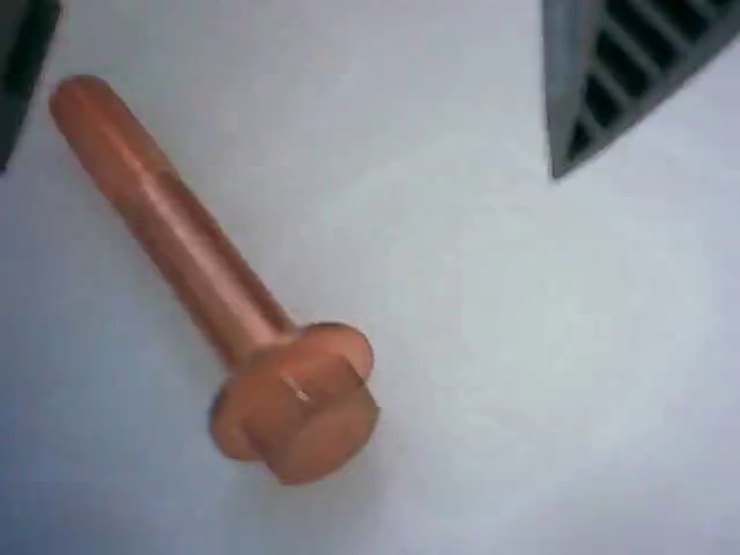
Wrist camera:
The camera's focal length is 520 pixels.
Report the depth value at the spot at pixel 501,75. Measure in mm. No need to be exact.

151

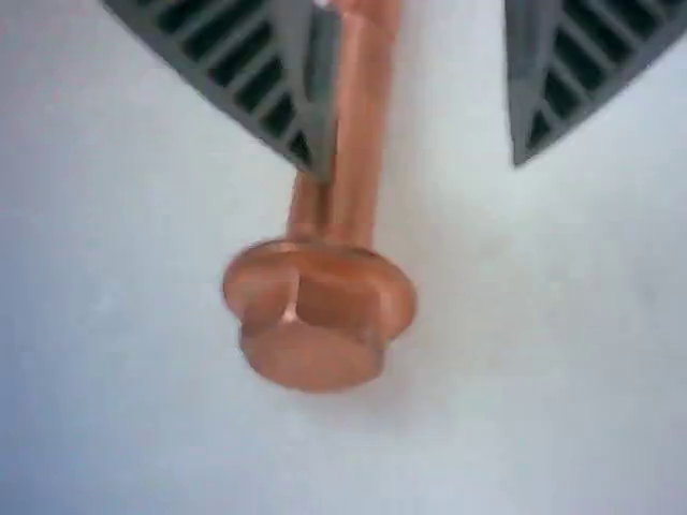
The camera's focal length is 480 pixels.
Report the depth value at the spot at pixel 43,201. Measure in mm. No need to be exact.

138

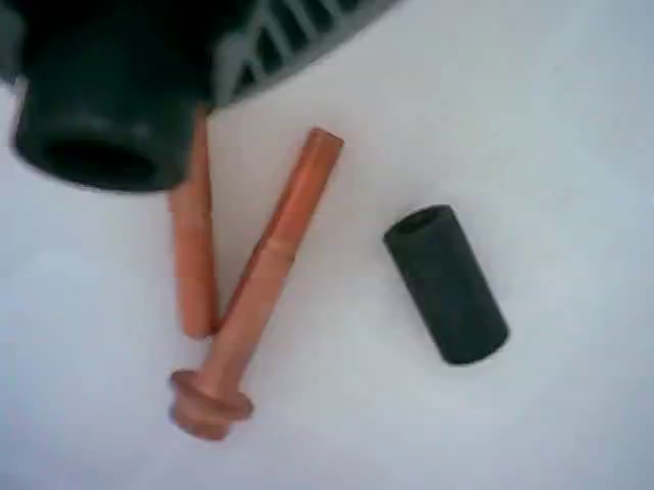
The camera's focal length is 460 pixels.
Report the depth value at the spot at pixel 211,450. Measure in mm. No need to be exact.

218

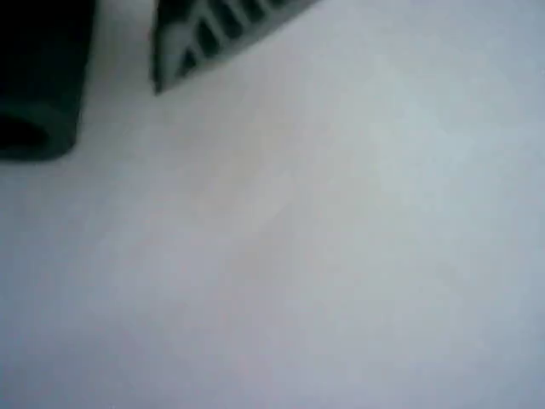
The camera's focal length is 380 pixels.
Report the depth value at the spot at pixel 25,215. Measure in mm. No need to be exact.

120

